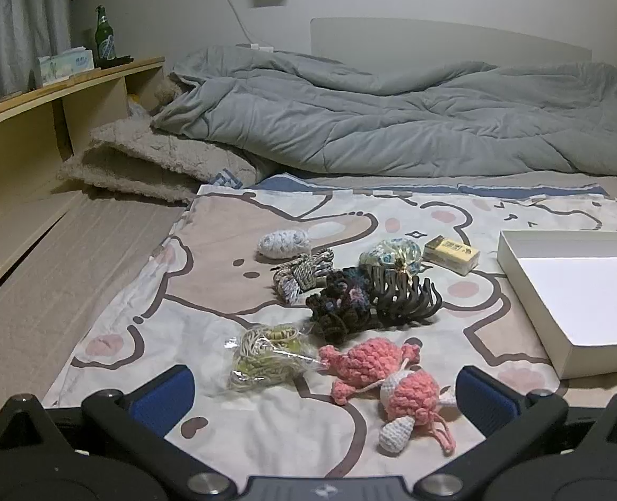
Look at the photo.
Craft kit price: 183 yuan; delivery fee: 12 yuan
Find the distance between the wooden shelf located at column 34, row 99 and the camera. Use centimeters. 65.1 centimeters.
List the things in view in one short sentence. In view are pink crocheted toys, bundles of cord, a dark hair clip or comb-like item, a small yellow box, an open white box, a printed cloth, a grey quilt, cushions, a shelf and a green bottle.
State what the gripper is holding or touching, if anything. The gripper isn't holding anything; its jaws are open and empty.
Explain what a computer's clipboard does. It temporarily stores copied or cut data so that it can be pasted elsewhere.
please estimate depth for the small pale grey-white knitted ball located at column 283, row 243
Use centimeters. 59.9 centimeters.
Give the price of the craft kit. 183 yuan
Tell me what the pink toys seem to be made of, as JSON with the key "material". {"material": "crocheted yarn"}
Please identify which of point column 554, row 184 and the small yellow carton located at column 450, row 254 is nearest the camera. The small yellow carton located at column 450, row 254.
